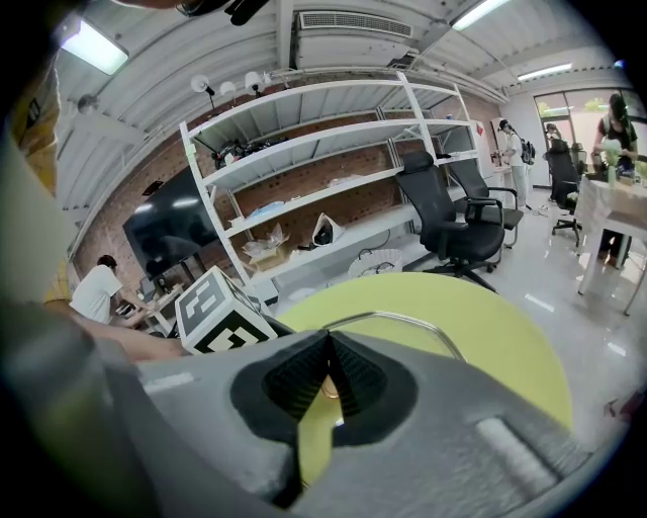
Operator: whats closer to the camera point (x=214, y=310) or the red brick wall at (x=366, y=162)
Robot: Point (x=214, y=310)
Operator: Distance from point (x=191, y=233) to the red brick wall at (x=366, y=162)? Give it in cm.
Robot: Approx. 212.0 centimetres
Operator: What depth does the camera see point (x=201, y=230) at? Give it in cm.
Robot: Approx. 116.4 centimetres
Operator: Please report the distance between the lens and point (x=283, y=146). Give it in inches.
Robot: Approx. 36.8 inches
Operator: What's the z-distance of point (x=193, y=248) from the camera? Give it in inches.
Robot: Approx. 47.4 inches
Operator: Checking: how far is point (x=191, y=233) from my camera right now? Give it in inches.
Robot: Approx. 45.3 inches
